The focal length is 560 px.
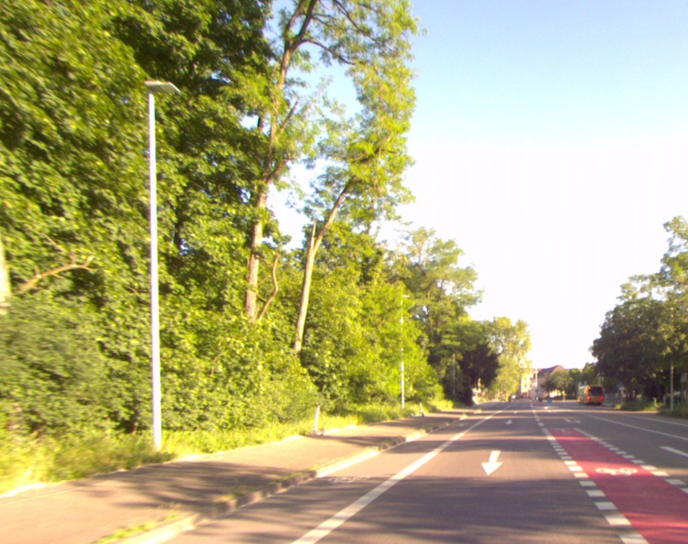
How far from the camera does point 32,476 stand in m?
10.5

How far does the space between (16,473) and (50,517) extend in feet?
5.00

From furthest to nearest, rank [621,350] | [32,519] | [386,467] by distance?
[621,350], [386,467], [32,519]

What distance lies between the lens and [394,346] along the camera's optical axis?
4196cm

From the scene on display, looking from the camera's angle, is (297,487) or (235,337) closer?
(297,487)

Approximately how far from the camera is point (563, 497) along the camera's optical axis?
7887 millimetres

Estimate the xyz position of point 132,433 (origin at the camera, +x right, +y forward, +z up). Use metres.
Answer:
(-5.04, 15.60, -4.10)

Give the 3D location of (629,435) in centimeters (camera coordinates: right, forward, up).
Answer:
(1079, 1897, -594)

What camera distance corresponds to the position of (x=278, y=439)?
18665 mm

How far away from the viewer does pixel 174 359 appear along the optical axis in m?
16.5

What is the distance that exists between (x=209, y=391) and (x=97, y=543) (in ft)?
34.0

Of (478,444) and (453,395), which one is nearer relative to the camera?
(478,444)

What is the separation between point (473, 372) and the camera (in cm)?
7165

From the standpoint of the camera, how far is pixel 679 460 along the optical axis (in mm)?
11257

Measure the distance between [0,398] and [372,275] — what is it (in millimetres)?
34629

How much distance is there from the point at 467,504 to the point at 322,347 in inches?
887

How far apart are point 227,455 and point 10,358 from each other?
5.24m

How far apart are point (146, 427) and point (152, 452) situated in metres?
1.73

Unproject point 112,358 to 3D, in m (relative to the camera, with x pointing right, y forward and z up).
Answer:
(-5.97, 17.65, -2.53)

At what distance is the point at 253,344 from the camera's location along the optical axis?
22.1 meters

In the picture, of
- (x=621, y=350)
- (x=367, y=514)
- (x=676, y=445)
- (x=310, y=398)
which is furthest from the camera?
(x=621, y=350)

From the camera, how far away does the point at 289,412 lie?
22295 mm

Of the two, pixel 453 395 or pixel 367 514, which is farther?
pixel 453 395
